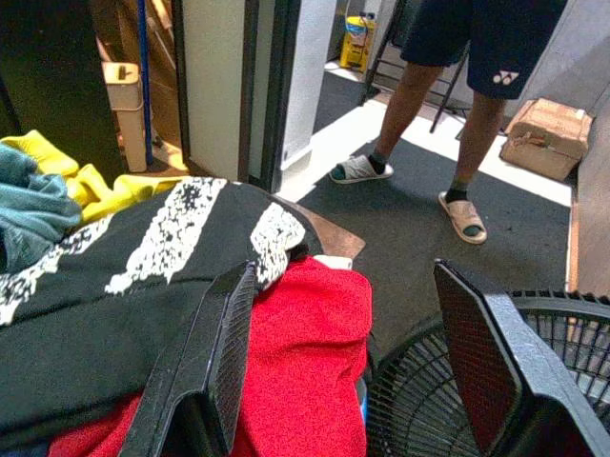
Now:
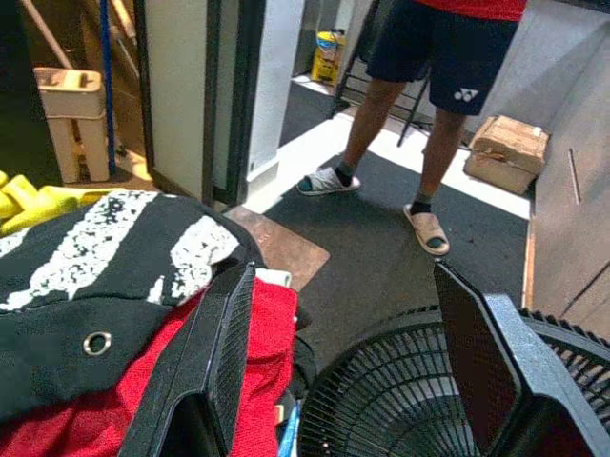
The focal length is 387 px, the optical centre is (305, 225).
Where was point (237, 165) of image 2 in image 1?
[272, 154]
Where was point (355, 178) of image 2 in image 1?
[388, 166]
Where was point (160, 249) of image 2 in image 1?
[240, 235]
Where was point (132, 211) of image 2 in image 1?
[208, 198]
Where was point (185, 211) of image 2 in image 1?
[255, 198]
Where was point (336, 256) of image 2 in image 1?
[372, 244]
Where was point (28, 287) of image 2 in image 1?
[125, 270]
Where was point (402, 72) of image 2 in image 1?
[438, 57]
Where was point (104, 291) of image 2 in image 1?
[196, 275]
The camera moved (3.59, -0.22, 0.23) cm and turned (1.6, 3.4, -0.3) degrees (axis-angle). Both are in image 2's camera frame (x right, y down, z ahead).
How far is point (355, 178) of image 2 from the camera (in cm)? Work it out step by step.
Match in image 1: (388, 166)
Lens distortion: small
Corrected for the turn = (388, 166) rotated by (-1.6, -3.4, 0.3) degrees = (364, 178)
Shift in x = 364 − 355 = 9 px, too small to triangulate
Estimated depth ≈ 141.0 cm
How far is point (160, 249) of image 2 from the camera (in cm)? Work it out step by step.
Match in image 1: (240, 235)
Lens distortion: small
Corrected for the turn = (240, 235) rotated by (-1.6, -3.4, 0.3) degrees = (216, 246)
Shift in x = 216 − 160 = 56 px
Pixels from centre = 216 − 305 = -89 px
Depth = (focal length × move right − pixels from centre × move ahead) ÷ shift = (387 × 3.59 − (-89) × 0.23) ÷ 56 = (1389.33 − (-20.47)) ÷ 56 = 1409.8 ÷ 56 = 25.2 cm
